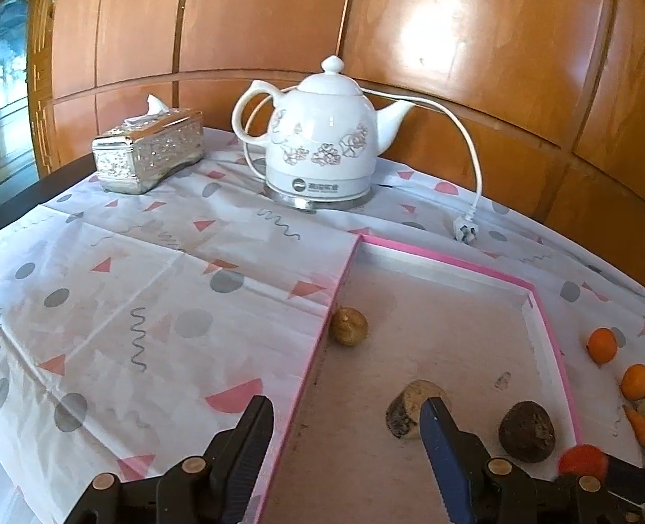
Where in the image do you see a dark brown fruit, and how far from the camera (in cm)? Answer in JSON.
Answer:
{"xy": [528, 430], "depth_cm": 14.7}

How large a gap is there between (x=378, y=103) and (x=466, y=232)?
25.2cm

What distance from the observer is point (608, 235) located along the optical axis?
15.25 inches

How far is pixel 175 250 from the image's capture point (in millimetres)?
302

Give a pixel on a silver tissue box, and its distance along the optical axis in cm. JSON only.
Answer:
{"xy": [149, 149], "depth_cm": 40.7}

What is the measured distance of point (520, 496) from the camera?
50mm

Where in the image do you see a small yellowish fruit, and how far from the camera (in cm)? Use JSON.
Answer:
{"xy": [348, 325], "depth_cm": 21.1}

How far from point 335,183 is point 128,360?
294mm

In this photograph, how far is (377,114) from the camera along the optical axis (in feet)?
1.251

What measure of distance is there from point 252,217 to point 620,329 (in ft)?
1.624

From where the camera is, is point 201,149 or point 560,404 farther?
point 201,149

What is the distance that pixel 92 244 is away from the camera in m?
0.311

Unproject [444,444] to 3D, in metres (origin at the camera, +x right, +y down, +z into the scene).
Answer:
(0.035, 0.052, 0.078)

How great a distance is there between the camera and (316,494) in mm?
133

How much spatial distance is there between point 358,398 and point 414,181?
368mm

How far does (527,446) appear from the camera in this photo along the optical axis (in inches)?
5.59

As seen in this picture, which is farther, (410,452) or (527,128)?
(527,128)

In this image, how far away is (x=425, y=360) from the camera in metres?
0.217

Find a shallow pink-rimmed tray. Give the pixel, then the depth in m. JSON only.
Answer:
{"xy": [463, 336], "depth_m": 0.239}

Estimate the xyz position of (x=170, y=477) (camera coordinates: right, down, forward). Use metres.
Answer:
(-0.040, 0.052, 0.062)

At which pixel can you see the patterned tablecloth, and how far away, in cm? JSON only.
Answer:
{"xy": [137, 276], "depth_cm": 26.8}

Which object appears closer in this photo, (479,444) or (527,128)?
(479,444)

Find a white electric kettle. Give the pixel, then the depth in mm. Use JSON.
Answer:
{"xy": [319, 142], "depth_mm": 354}
